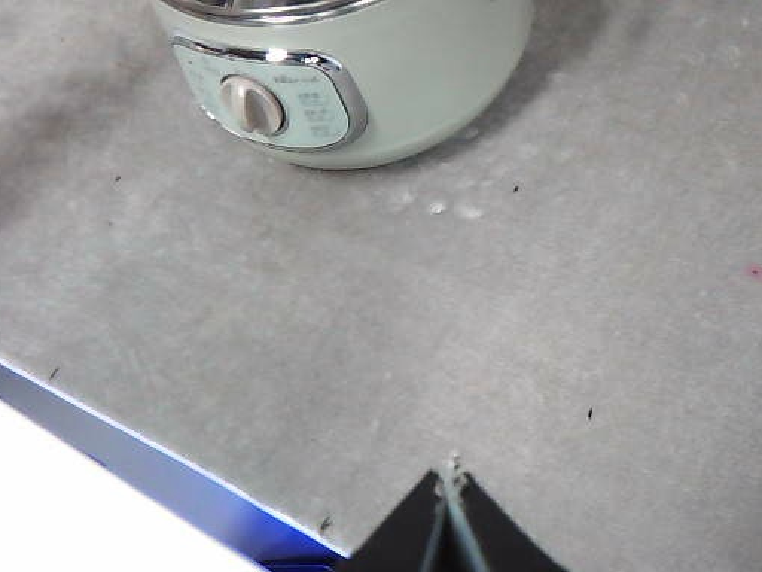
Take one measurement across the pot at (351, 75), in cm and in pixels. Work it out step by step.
True span ≈ 20.1 cm
Edges: (188, 85), (503, 85)
Span in the image = 503 − 188 = 315 px
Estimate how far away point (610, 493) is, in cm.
35.9
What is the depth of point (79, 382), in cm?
43.2
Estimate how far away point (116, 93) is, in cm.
53.4
